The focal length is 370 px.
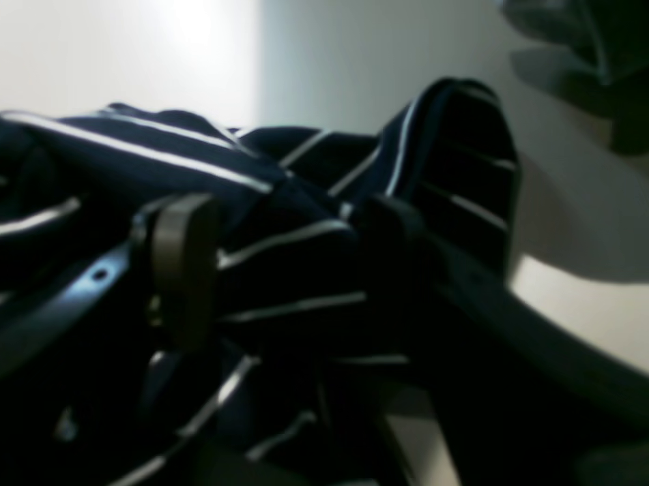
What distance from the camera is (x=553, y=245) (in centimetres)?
18.3

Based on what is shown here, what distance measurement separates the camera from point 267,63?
0.251m

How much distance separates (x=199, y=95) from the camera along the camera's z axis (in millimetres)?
254

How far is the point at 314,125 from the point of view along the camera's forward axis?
0.227 metres

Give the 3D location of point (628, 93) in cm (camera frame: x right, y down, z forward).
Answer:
(15.0, -7.4, 20.1)

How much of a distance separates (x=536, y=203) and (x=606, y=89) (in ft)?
0.239

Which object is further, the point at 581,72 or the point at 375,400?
the point at 581,72

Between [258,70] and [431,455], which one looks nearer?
[431,455]

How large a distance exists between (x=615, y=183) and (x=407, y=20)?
0.149 m

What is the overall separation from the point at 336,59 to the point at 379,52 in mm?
27

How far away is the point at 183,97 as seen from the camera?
0.842 feet

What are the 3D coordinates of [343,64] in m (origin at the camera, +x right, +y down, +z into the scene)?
(0.011, -0.113, 0.239)

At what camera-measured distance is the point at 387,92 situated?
0.226 meters

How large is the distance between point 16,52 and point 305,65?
291mm

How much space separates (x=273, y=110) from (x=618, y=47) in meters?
0.170

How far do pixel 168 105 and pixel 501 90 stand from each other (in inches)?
8.33

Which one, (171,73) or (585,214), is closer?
(585,214)

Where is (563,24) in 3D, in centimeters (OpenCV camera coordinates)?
(10.8, -10.0, 18.2)

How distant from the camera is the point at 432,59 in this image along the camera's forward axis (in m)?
0.228

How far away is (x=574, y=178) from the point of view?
191 millimetres

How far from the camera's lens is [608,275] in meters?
0.175
